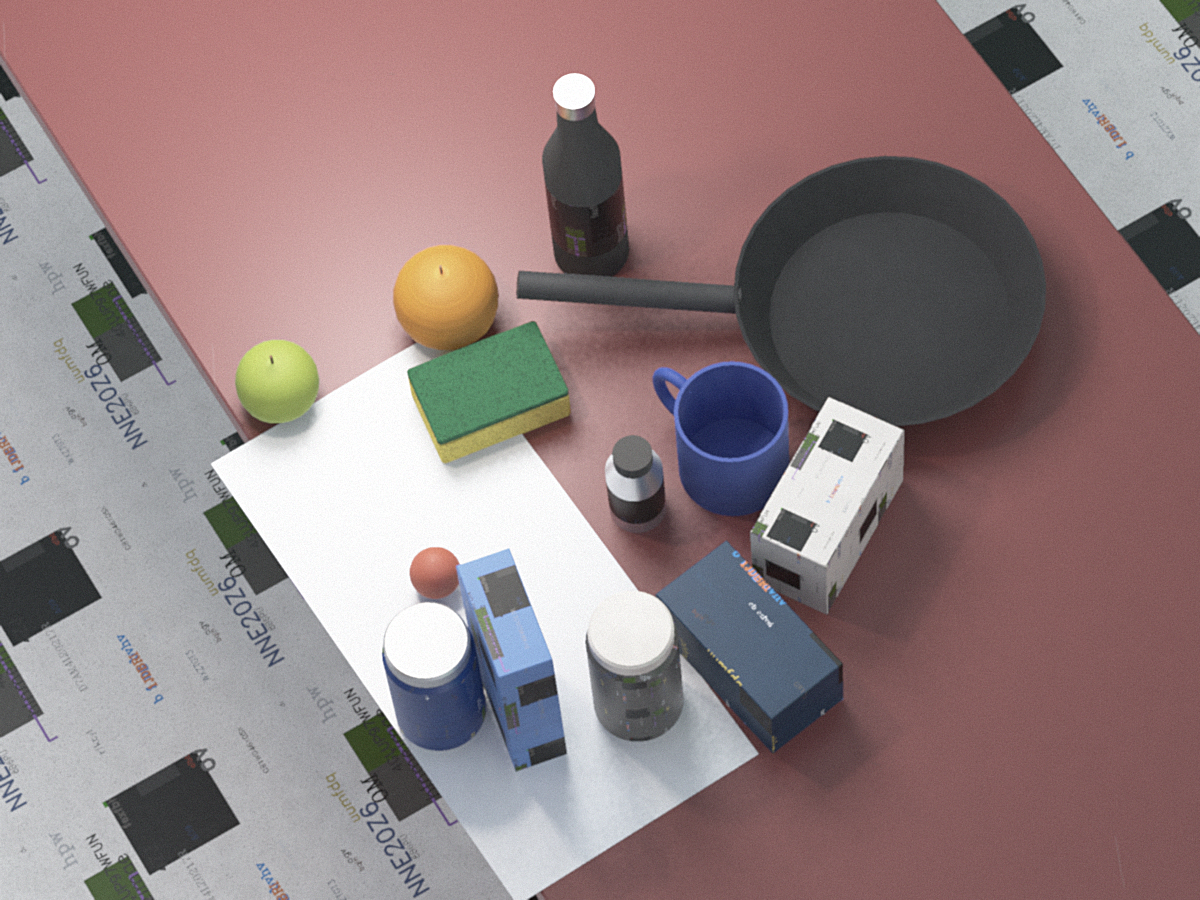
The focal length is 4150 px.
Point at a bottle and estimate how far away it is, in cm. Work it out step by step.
Location: (584, 186)
Opposite edges: (544, 180), (621, 172)
Span in pixels = √((621 − 544)² + (180 − 172)²) = 77 px
Actual span ≈ 5.8 cm
Distance from the camera = focal length × actual span / span in pixels = 4150 × 5.8 / 77 = 312.6 cm
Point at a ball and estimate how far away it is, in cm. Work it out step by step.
Location: (434, 572)
Opposite edges: (434, 546), (434, 598)
Span in pixels = 598 − 546 = 52 px
Actual span ≈ 3.9 cm
Distance from the camera = focal length × actual span / span in pixels = 4150 × 3.9 / 52 = 311.2 cm
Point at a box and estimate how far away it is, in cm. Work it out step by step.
Location: (752, 647)
Opposite edges: (683, 574), (817, 718)
Span in pixels = √((817 − 683)² + (718 − 574)²) = 197 px
Actual span ≈ 14.5 cm
Distance from the camera = focal length × actual span / span in pixels = 4150 × 14.5 / 197 = 305.5 cm
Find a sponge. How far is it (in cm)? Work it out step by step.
Location: (489, 392)
Opposite edges: (422, 418), (556, 365)
Span in pixels = √((556 − 422)² + (418 − 365)²) = 144 px
Actual span ≈ 11.1 cm
Distance from the camera = focal length × actual span / span in pixels = 4150 × 11.1 / 144 = 319.9 cm
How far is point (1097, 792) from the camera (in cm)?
303.5
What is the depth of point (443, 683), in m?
2.978
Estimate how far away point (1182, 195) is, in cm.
421.1
